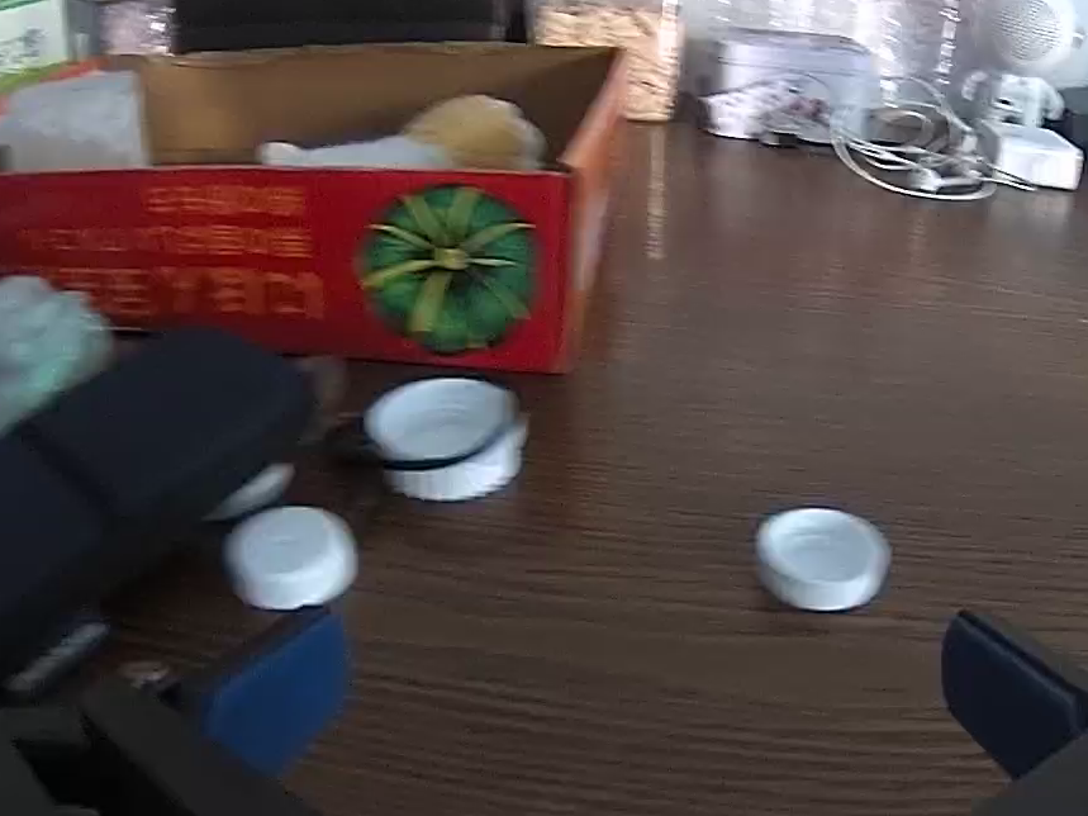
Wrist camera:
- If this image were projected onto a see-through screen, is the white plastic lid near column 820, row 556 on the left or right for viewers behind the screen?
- Left.
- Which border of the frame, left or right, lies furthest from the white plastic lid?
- Left.
